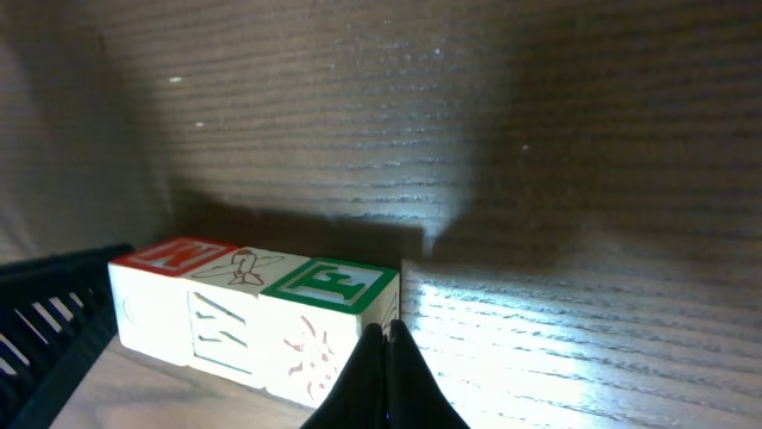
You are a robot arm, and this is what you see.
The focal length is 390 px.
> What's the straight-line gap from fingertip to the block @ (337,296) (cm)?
1.8 centimetres
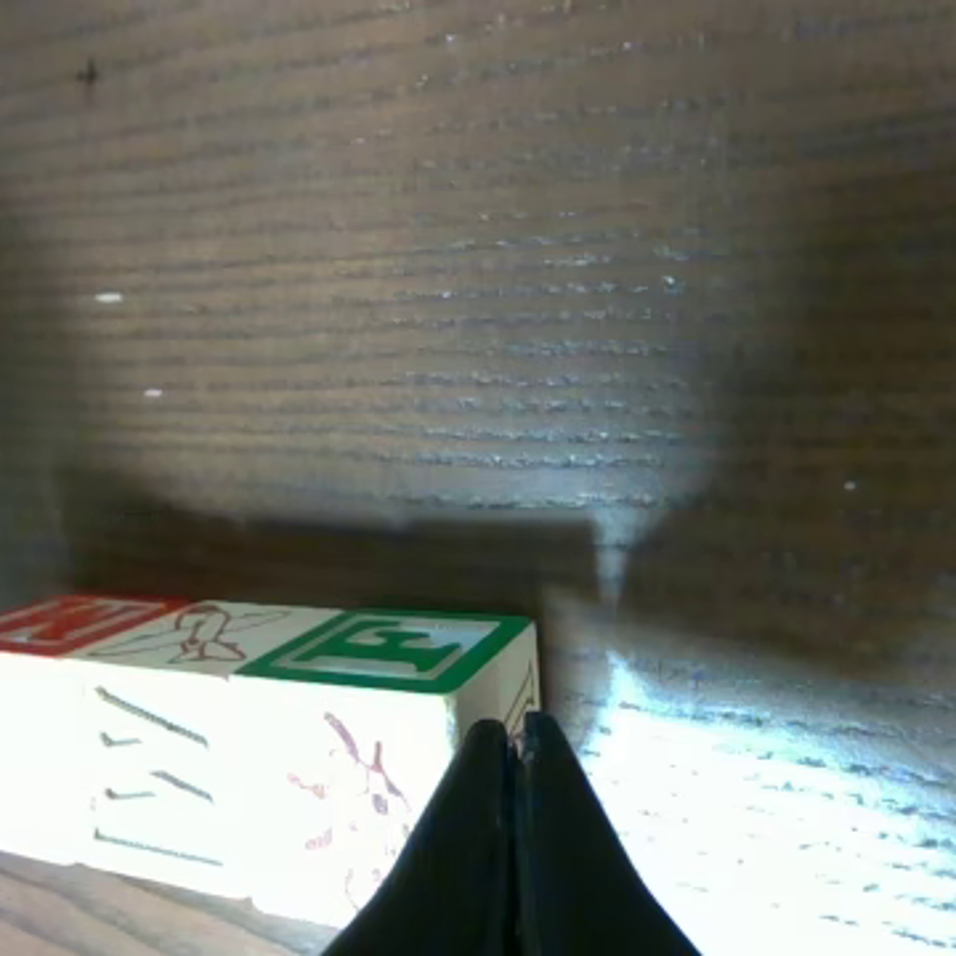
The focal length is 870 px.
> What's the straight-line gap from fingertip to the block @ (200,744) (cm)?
3.6 centimetres
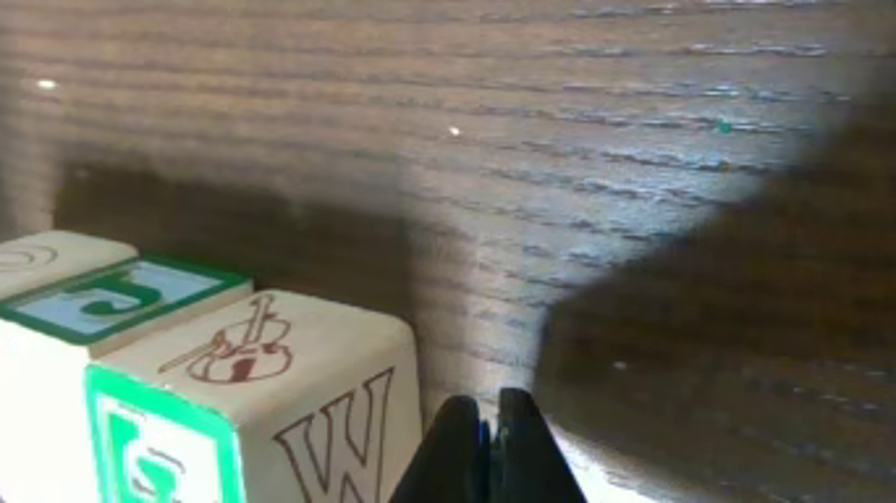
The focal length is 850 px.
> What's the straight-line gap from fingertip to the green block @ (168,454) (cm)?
3.4 centimetres
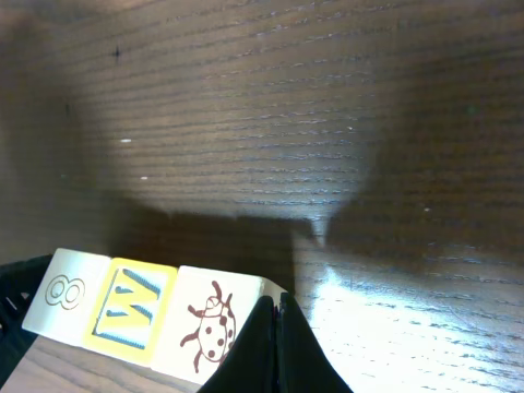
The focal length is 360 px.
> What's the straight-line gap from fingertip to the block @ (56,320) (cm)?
7.7 centimetres
